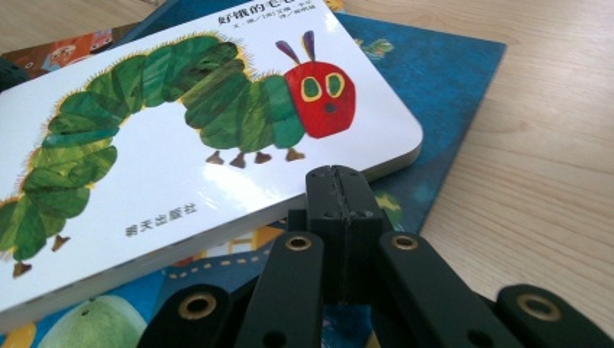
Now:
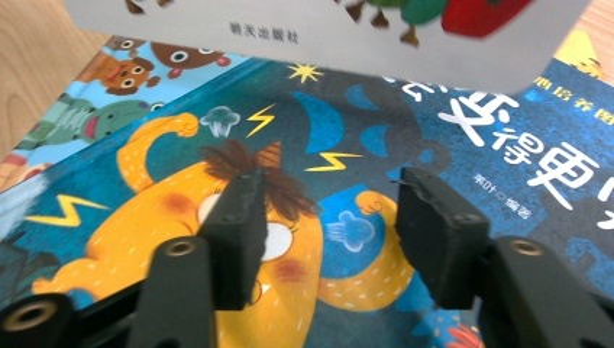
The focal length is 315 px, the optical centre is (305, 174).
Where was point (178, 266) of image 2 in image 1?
on the gripper
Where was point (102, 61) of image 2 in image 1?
out of view
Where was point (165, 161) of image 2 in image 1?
out of view
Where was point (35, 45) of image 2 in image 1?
out of view
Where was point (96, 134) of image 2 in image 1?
out of view
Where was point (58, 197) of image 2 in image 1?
out of view
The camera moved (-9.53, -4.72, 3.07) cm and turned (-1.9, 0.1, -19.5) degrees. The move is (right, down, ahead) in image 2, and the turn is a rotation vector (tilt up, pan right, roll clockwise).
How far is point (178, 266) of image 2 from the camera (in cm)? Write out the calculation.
Match in image 1: it moves with the camera, so can't triangulate
Estimated depth ~ 5.9 cm
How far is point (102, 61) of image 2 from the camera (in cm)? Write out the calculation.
Match in image 1: out of view, so can't triangulate
Estimated depth ~ 16.8 cm
